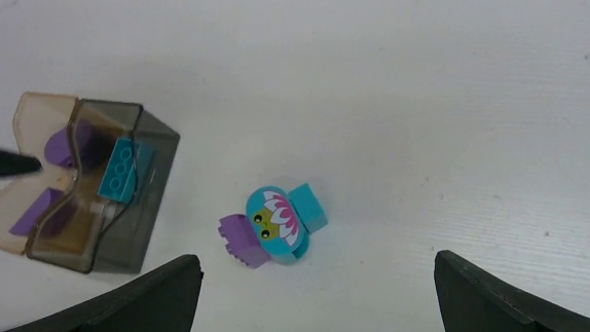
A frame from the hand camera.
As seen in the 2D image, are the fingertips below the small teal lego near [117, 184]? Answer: yes
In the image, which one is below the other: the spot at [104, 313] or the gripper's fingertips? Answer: the spot at [104, 313]
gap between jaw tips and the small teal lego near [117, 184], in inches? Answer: 13.7
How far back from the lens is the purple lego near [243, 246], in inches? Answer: 12.5
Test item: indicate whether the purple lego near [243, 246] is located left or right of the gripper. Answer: left
